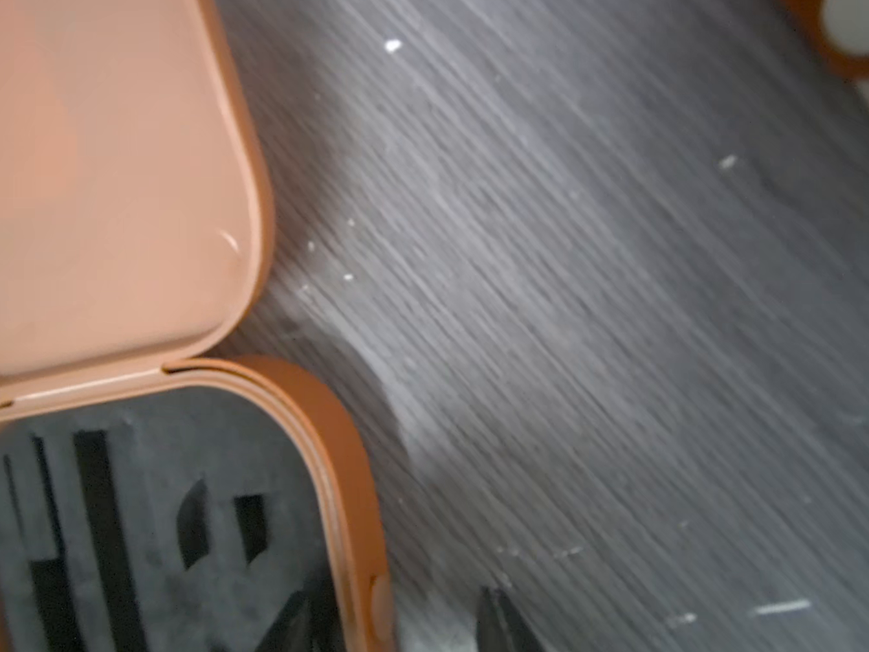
What lateral correction lines the TCP up with the case @ (x=42, y=205)?
1: 7.6 centimeters to the left
2: 7.6 centimeters to the right
1
Homework: given the wrist camera view, must the robot's hand move up or down to point directly at the case @ (x=42, y=205)?
1: down
2: up
2
How far should I advance the hand so its fingertips are level with the case @ (x=42, y=205)?
1: 1.6 centimeters
2: 5.2 centimeters
3: 2.9 centimeters
4: 9.5 centimeters
3
